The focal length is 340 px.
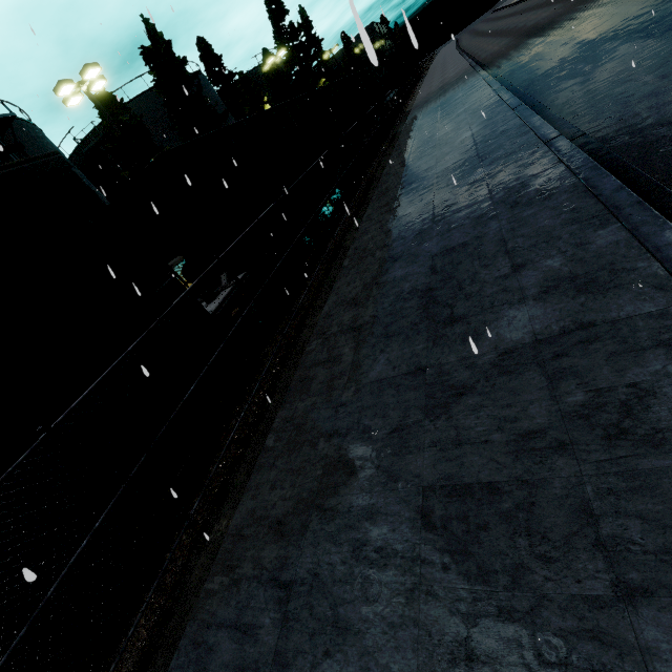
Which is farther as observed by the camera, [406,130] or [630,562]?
[406,130]

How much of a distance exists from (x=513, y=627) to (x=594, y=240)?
427cm

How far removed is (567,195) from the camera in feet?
17.5

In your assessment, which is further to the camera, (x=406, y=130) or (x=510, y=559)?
(x=406, y=130)

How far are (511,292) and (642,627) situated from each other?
11.2 feet

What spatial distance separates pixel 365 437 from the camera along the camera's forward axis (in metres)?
3.95

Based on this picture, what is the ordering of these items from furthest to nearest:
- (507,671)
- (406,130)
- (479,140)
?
(406,130)
(479,140)
(507,671)

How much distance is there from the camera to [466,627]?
222 centimetres

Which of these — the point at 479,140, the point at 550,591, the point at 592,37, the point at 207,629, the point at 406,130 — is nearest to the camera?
the point at 550,591

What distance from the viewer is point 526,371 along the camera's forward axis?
339 centimetres

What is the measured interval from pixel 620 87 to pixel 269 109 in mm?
9624

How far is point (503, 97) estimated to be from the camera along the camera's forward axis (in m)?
12.6

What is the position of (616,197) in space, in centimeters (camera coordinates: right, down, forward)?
(382, -188, 457)

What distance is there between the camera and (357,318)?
622cm

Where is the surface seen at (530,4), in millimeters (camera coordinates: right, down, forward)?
(24945, -42426, 43031)

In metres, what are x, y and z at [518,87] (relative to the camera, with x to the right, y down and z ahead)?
(7.26, -9.90, 13.40)

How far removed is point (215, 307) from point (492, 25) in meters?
75.1

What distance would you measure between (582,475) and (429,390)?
5.46 ft

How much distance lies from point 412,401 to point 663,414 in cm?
213

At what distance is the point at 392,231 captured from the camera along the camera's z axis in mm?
8648

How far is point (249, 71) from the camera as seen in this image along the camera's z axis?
45.2 metres

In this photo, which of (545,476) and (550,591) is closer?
(550,591)

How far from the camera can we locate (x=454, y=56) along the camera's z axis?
48750mm
